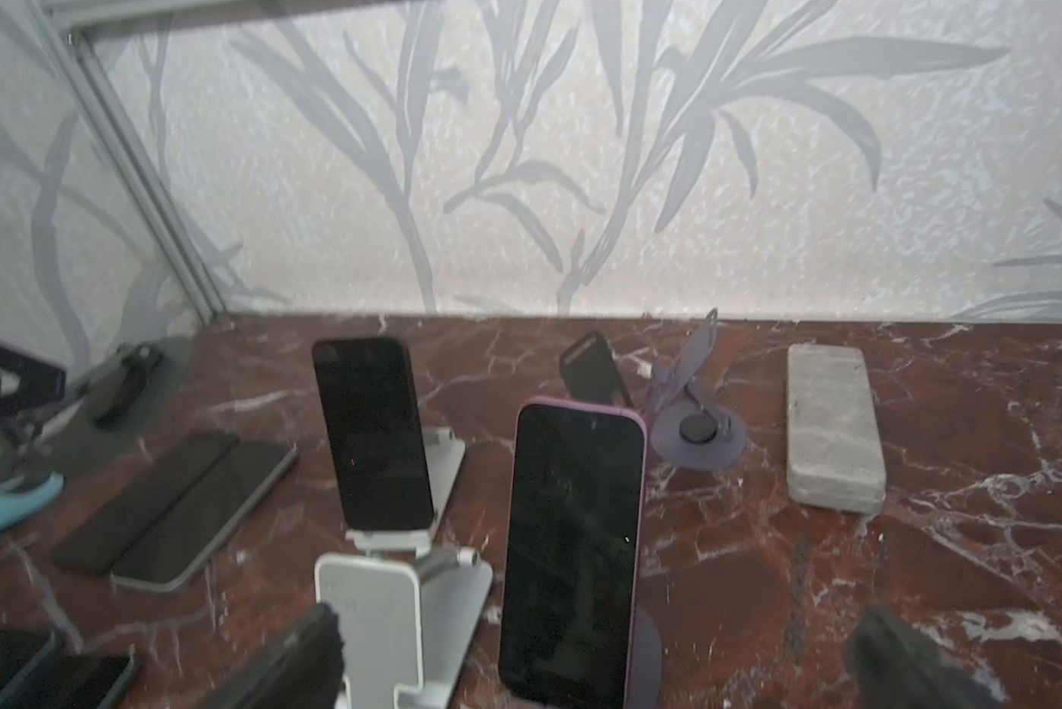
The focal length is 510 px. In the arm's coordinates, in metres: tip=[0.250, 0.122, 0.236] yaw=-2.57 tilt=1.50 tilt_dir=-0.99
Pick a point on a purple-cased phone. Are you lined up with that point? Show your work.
Purple-cased phone: pixel (573, 554)
Going straight down, the gripper lands: below the image
Error right in the image ≈ -0.029 m
Error up in the image ≈ 0.115 m
Image right, in the arm's axes = (cos(yaw), sin(yaw)) = (cos(-2.57), sin(-2.57)) = (-0.841, -0.541)
Image up, in the arm's axes = (-sin(yaw), cos(yaw)) = (0.541, -0.841)
Move = error right * image right + error up * image up = -0.029 * (-0.841, -0.541) + 0.115 * (0.541, -0.841) = (0.087, -0.081) m
Goal = tip + move = (0.250, 0.122) + (0.087, -0.081) = (0.337, 0.041) m
Length of the move = sqrt(0.087^2 + (-0.081)^2) = 0.119 m
Lined up (within 0.02 m)? 0.119 >= 0.02, so no
